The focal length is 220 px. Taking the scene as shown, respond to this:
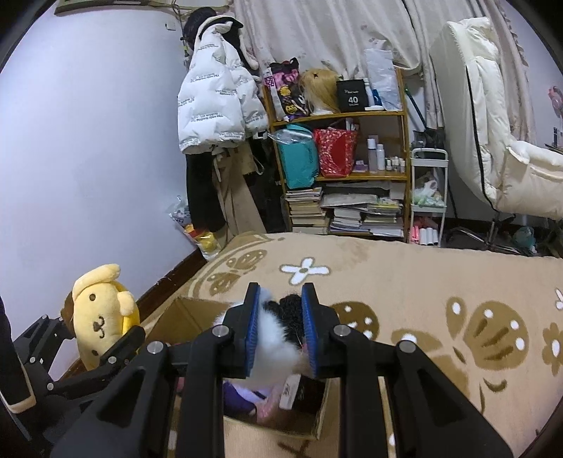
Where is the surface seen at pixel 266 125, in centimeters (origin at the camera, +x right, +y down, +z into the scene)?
(-6.9, -53.4, 98.5)

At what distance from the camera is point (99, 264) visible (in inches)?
31.87

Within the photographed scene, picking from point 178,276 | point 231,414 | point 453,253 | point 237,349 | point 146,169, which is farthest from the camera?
point 178,276

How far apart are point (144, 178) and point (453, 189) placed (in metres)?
1.785

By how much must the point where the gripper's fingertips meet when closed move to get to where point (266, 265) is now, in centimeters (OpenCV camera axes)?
(-3.4, 3.9, 38.8)

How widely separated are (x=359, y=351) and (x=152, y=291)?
4.310 ft

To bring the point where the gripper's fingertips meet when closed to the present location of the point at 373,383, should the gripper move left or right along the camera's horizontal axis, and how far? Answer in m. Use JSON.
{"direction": "right", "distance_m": 0.027}

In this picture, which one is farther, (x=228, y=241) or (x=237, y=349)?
(x=228, y=241)

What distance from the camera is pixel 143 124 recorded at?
0.930 meters

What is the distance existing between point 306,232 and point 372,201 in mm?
412

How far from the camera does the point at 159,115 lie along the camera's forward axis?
3.290 feet

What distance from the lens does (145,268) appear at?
106.3cm

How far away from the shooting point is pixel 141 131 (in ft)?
3.050

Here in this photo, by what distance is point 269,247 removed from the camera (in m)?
0.599

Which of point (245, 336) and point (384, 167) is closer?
point (245, 336)

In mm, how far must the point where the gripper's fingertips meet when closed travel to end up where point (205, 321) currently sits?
253

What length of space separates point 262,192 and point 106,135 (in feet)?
3.142

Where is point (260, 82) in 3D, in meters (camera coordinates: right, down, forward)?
(-0.103, -0.780, 0.925)

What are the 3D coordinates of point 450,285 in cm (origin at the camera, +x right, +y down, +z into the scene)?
(34.3, 10.4, 32.9)

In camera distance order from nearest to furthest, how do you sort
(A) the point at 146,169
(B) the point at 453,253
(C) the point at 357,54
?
(B) the point at 453,253 → (C) the point at 357,54 → (A) the point at 146,169

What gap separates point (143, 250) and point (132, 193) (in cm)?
32.1

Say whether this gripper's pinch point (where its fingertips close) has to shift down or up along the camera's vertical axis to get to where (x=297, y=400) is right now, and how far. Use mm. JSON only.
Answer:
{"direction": "down", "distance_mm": 144}

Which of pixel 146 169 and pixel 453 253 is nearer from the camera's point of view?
pixel 453 253

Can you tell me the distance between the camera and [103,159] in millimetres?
771

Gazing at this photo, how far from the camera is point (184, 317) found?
1.025 feet

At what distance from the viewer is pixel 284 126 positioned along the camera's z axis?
101.6 cm

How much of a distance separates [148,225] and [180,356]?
4.009 ft
